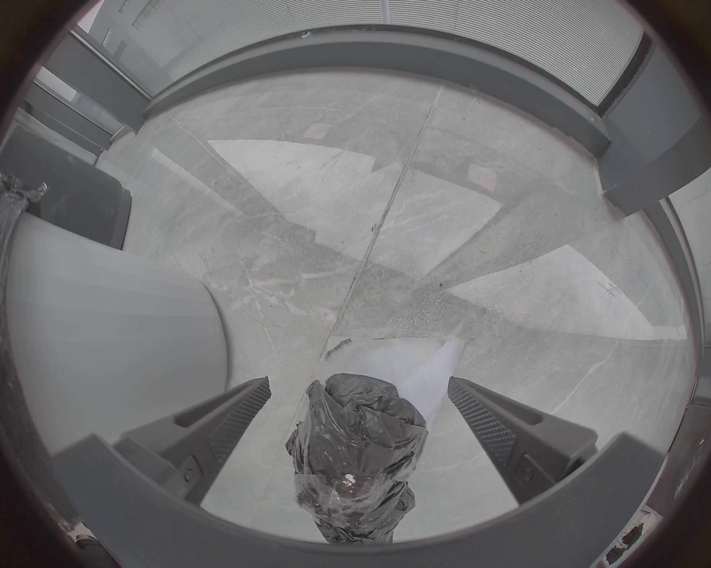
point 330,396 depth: 2.9 inches
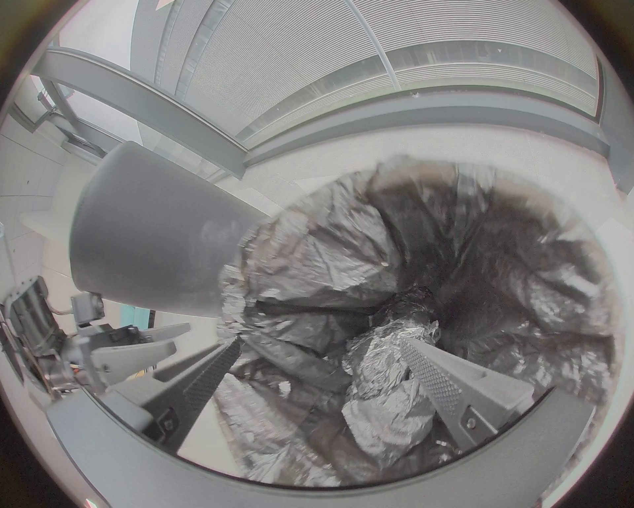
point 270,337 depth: 4.3 inches
